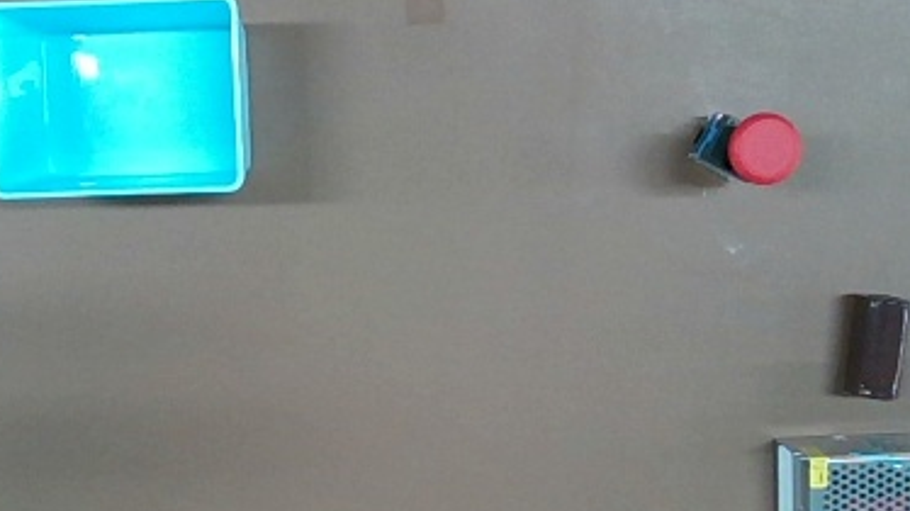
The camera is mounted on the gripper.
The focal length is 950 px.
width of the red button? (in cm) Just the number.
=> 4.0
